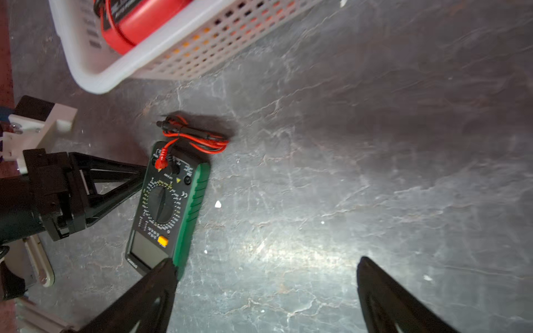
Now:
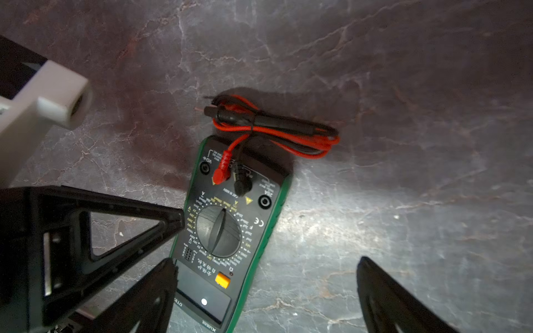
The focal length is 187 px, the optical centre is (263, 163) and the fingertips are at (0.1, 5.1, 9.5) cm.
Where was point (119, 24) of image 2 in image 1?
[138, 97]
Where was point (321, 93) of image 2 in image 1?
[267, 140]
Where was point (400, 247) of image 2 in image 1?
[328, 245]
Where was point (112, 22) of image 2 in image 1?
[133, 95]
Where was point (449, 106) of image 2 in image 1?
[341, 146]
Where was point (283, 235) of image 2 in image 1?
[250, 243]
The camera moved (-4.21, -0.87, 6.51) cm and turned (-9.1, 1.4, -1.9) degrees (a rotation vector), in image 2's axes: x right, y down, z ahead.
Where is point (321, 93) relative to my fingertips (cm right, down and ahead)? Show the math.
Match in image 1: (267, 140)
Lens distortion: small
With the camera's turn undone = (267, 140) rotated by (9.1, -1.4, 1.9) degrees = (264, 109)
Disparity in x = 264 − 321 = -57 px
Pixels from centre = 264 − 263 = 1 px
Depth = (focal length × move right − pixels from centre × move ahead) / disparity = (187 × (-4.21) − 1 × 6.51) / (-57) = (-787.27 − 6.51) / (-57) = -793.78 / (-57) = 13.9 cm
Right of the camera ≈ 4.3 cm
Down from the camera ≈ -4.8 cm
From the fingertips = (right, down, depth) − fingertips = (4.3, -4.8, 13.9) − (0.1, 5.1, 9.5) = (4.2, -9.9, 4.4) cm
Between the fingers? no
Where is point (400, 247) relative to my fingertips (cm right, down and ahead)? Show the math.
Match in image 1: (328, 245)
Lens distortion: small
With the camera's turn undone = (328, 245) rotated by (9.1, -1.4, 1.9) degrees = (317, 213)
Disparity in x = 317 − 400 = -83 px
Pixels from centre = 317 − 263 = 54 px
Depth = (focal length × move right − pixels from centre × move ahead) / disparity = (187 × (-4.21) − 54 × 6.51) / (-83) = (-787.27 − 351.54) / (-83) = -1138.81 / (-83) = 13.7 cm
Right of the camera ≈ 10.1 cm
Down from the camera ≈ 5.7 cm
From the fingertips = (right, down, depth) − fingertips = (10.1, 5.7, 13.7) − (0.1, 5.1, 9.5) = (10.0, 0.6, 4.2) cm
Between the fingers? no
